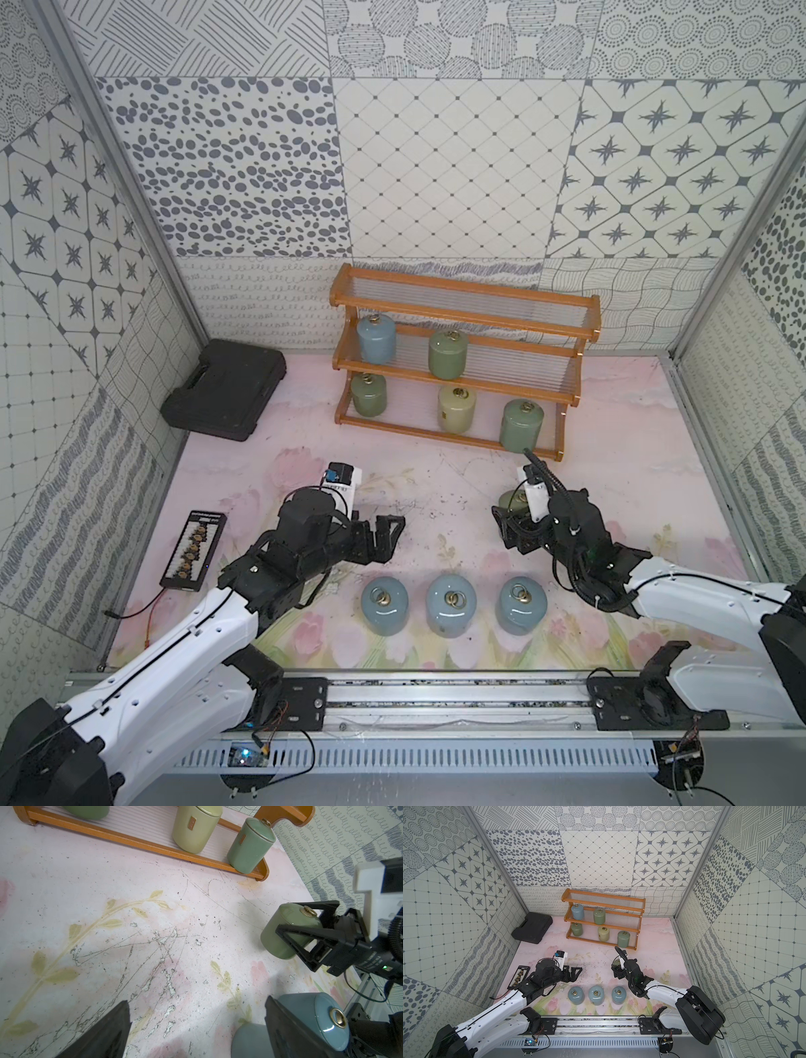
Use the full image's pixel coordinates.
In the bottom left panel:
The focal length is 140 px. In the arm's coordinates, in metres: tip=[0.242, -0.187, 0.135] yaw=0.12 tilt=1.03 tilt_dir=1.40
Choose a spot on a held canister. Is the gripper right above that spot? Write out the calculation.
Held canister: at (273, 937)
Going straight down, the gripper lands at: (160, 1009)
Gap right in the image ~ 0.181 m
Gap up in the image ~ 0.110 m
Image right, in the arm's axes = (cos(yaw), sin(yaw)) = (cos(0.12), sin(0.12)) = (0.993, 0.120)
Image up, in the arm's axes = (-sin(yaw), cos(yaw)) = (-0.120, 0.993)
Move = gap right * image right + gap up * image up = 0.181 * (0.993, 0.120) + 0.110 * (-0.120, 0.993) = (0.167, 0.131) m
New position = tip + move = (0.242, -0.187) + (0.167, 0.131) = (0.409, -0.056) m
Length of the move = sqrt(0.167**2 + 0.131**2) = 0.212 m
Lined up (within 0.02 m)? 0.212 >= 0.02, so no
